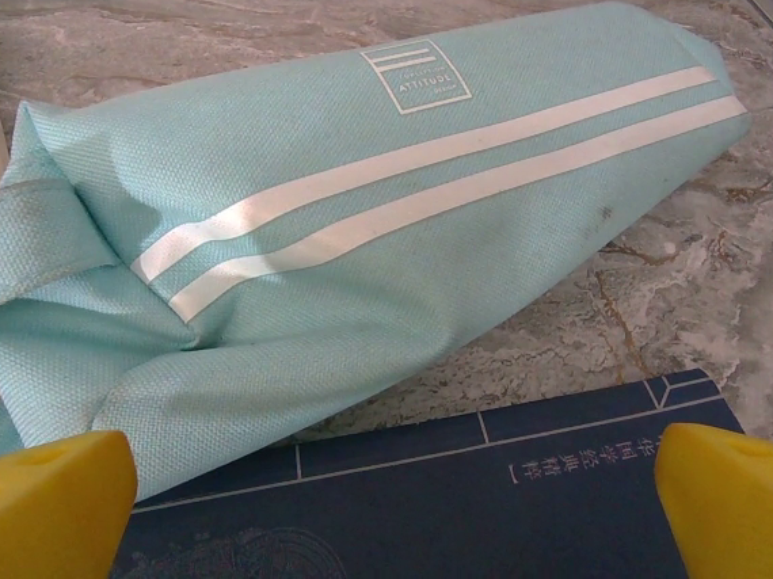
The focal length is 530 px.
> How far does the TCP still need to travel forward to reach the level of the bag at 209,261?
44 mm
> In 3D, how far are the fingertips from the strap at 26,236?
86 mm
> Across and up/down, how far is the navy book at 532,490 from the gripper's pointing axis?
right by 34 mm / down by 36 mm
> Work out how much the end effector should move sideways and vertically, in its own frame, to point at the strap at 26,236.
left by 75 mm / up by 30 mm
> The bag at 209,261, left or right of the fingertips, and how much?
left by 44 mm
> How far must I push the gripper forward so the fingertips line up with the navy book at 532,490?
23 mm
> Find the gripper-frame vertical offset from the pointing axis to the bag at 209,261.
up by 17 mm
